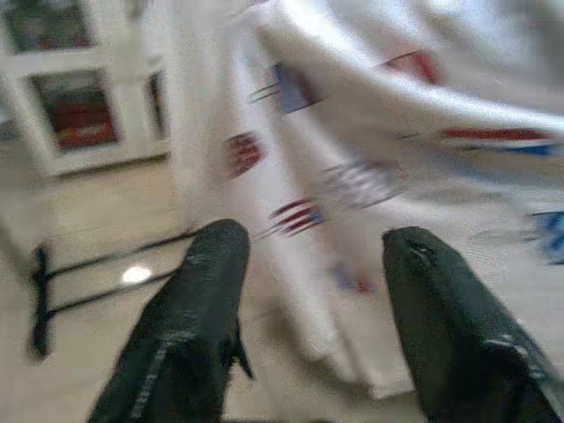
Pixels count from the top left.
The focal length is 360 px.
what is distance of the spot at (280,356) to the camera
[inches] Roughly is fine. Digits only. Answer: 36
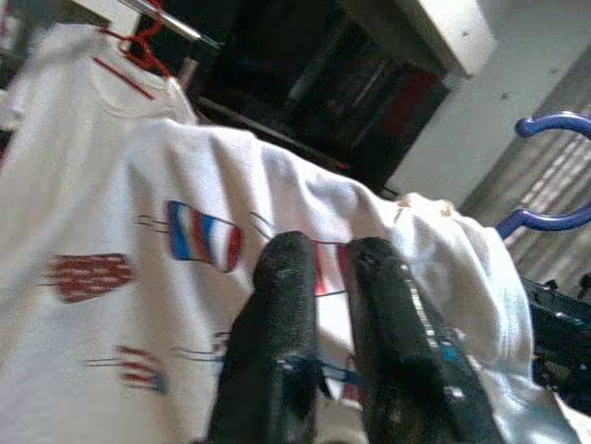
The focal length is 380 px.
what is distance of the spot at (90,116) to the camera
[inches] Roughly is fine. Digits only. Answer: 28
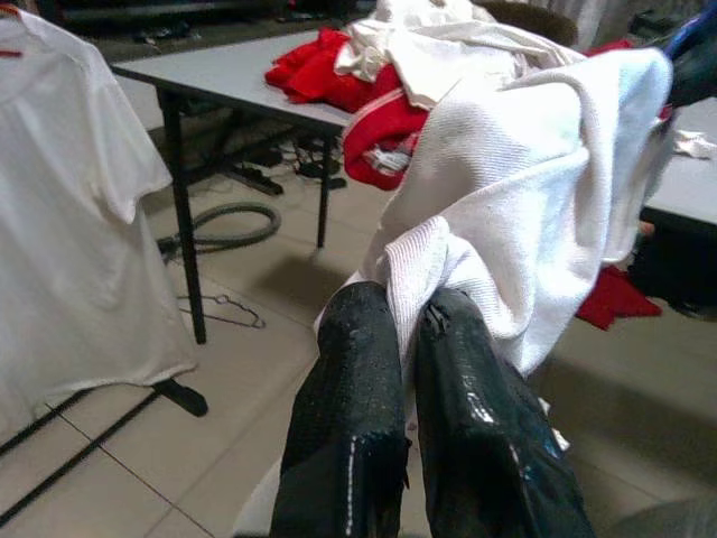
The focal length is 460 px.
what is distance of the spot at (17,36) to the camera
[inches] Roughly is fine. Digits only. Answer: 24
